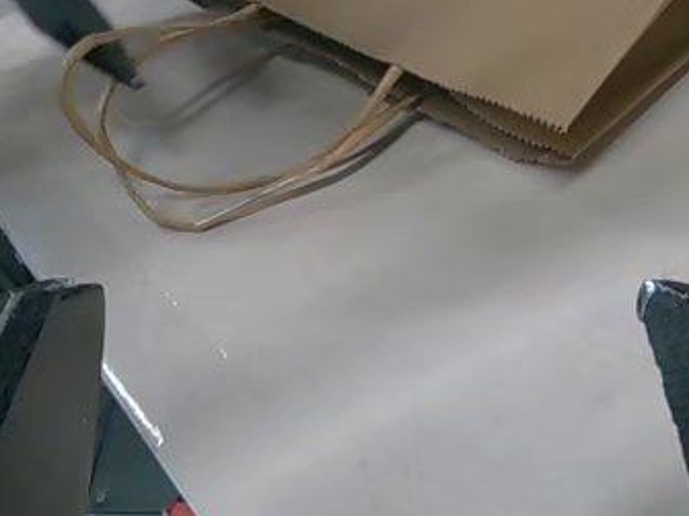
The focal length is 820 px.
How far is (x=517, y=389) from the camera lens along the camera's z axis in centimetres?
20.1

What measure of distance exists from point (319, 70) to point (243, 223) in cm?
7.8

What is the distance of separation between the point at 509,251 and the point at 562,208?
21 millimetres

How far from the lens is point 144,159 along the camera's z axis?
11.26 inches

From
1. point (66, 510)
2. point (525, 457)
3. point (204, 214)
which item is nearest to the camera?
point (66, 510)

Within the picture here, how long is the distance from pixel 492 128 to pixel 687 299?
0.167 meters

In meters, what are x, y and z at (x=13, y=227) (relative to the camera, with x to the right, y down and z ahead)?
(-0.115, -0.011, 0.274)

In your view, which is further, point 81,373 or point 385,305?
point 385,305

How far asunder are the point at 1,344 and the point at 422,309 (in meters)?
0.159

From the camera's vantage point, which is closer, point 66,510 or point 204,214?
point 66,510

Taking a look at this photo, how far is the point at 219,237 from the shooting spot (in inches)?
9.99

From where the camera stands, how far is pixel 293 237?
24.8 centimetres

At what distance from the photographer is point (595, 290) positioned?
214 mm

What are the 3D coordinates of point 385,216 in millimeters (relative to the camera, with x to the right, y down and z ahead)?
(12, -12, 246)

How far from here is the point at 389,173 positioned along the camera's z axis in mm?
257

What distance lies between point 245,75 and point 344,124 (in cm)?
5.4

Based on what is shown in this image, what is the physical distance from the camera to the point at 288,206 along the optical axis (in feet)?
0.843

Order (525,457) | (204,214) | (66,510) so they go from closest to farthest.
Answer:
(66,510)
(525,457)
(204,214)

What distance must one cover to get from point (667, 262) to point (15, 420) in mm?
186

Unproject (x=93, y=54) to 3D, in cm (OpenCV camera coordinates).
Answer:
(-8.6, -7.0, 26.9)

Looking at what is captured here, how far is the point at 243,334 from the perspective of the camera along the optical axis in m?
0.228

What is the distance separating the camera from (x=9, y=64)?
0.349 m

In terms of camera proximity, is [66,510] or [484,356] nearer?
[66,510]
